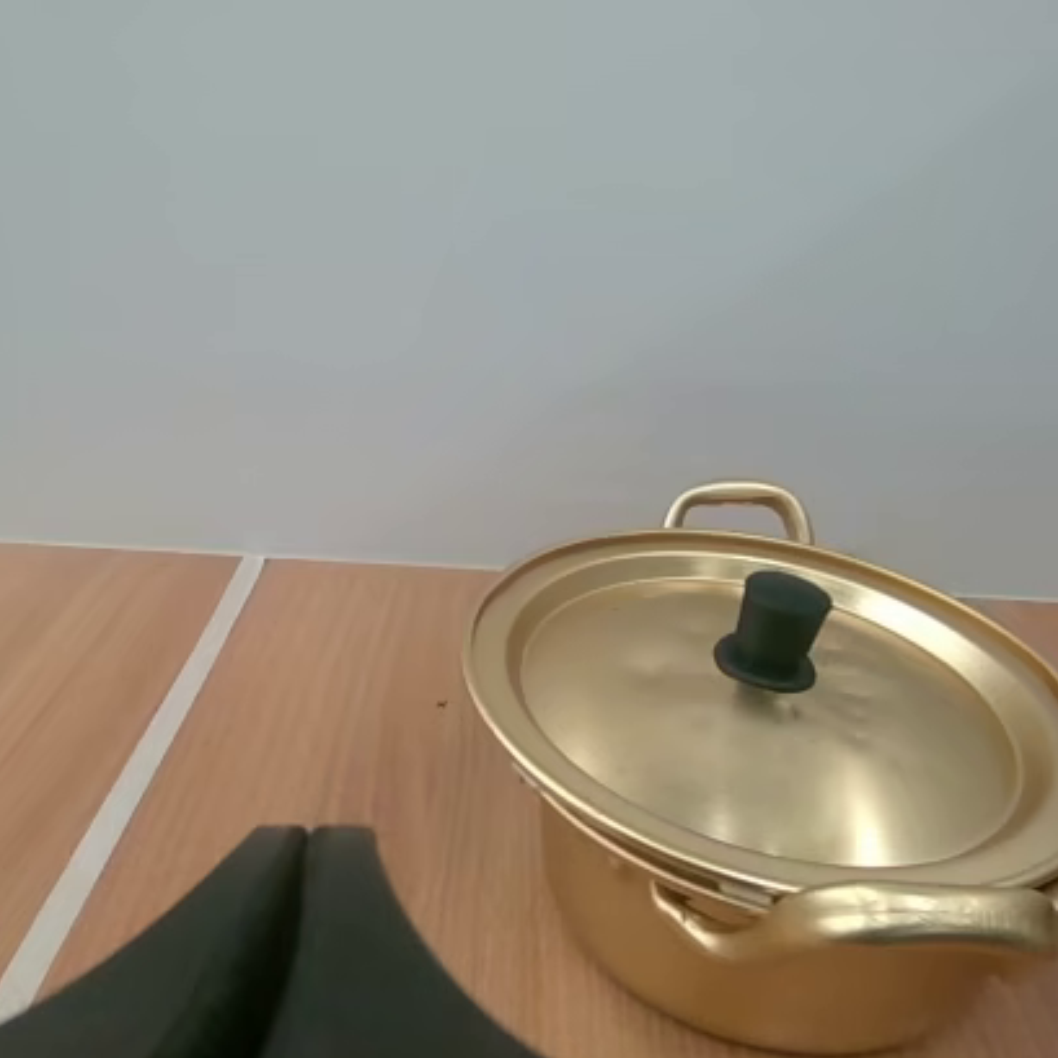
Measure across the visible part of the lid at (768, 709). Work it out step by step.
Real size ≈ 16.9 cm
Opposite edges: (531, 560), (1041, 881)
Size in the image = √((1041 − 531)² + (881 − 560)²) = 603 px
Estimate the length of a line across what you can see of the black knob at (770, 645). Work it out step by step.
Real size ≈ 3.1 cm
Opposite edges: (757, 687), (793, 579)
Size in the image = √((793 − 757)² + (687 − 579)²) = 114 px
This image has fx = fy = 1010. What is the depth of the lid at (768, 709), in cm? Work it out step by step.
Depth = focal length × real size / size in the image = 1010 × 16.9 / 603 = 28.3 cm
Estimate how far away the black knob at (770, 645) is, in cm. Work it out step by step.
Depth = focal length × real size / size in the image = 1010 × 3.1 / 114 = 27.5 cm
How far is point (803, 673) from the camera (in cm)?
26.9
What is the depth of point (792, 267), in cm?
41.3
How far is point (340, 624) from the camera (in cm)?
45.1
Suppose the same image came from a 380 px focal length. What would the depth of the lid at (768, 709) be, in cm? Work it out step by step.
Depth = focal length × real size / size in the image = 380 × 16.9 / 603 = 10.7 cm
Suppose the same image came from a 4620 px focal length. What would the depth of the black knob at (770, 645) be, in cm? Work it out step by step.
Depth = focal length × real size / size in the image = 4620 × 3.1 / 114 = 125.6 cm
